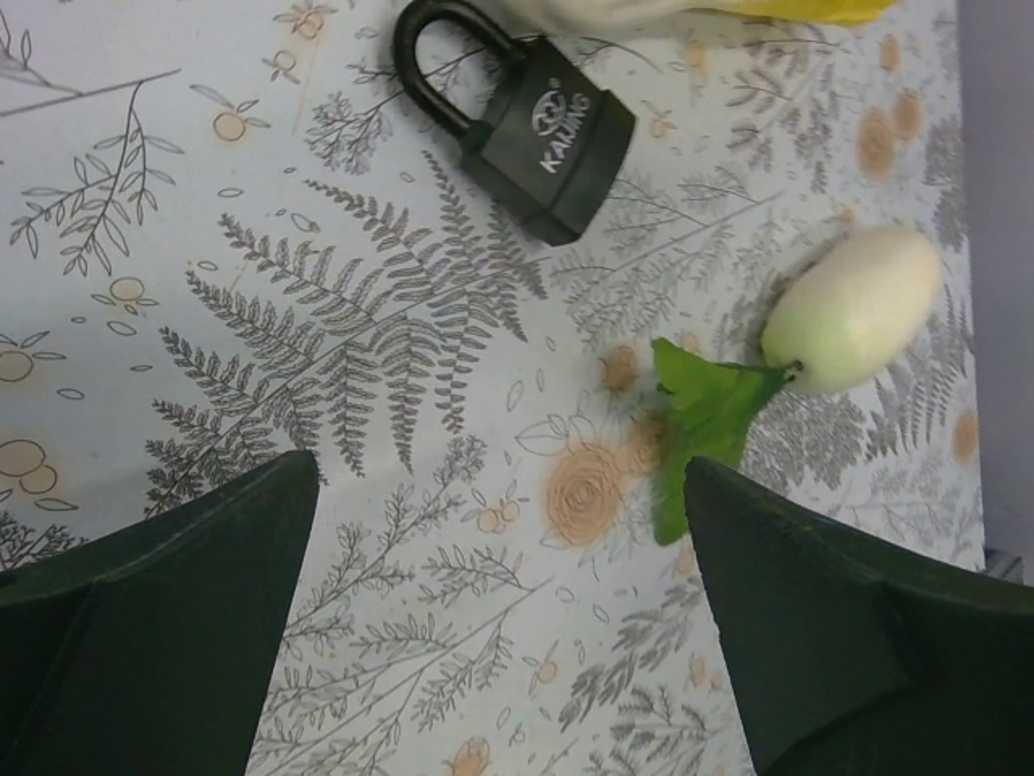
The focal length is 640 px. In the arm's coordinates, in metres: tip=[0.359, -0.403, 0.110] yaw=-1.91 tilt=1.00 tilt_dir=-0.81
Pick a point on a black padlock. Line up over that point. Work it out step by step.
Black padlock: at (546, 146)
Where the gripper would land: (364, 441)
Gap right in the picture ≈ 0.052 m
Gap up in the picture ≈ 0.100 m
Picture right, in the arm's axes = (cos(yaw), sin(yaw)) = (cos(-1.91), sin(-1.91)) = (-0.333, -0.943)
Picture up, in the arm's axes = (-sin(yaw), cos(yaw)) = (0.943, -0.333)
Move = gap right × picture right + gap up × picture up = 0.052 × (-0.333, -0.943) + 0.100 × (0.943, -0.333) = (0.077, -0.082) m
New position = tip + move = (0.359, -0.403) + (0.077, -0.082) = (0.436, -0.485) m
Distance to move = √(0.077² + (-0.082)²) = 0.112 m
Lined up before moving (within 0.02 m)? 0.112 ≥ 0.02, so no
